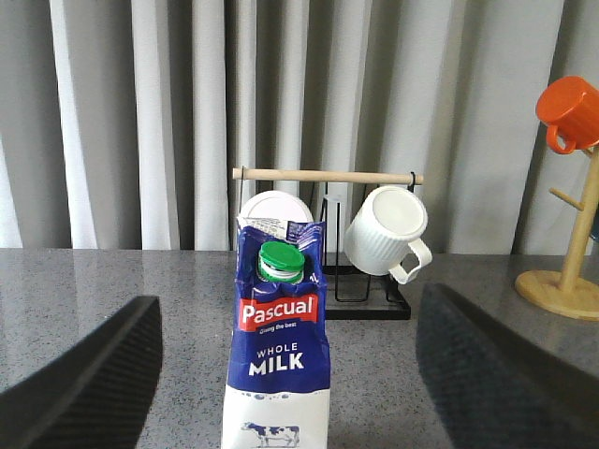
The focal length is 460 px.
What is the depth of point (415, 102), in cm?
71.1
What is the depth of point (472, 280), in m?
0.724
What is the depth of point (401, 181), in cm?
59.4
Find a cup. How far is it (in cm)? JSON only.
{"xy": [387, 226], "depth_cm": 52.9}
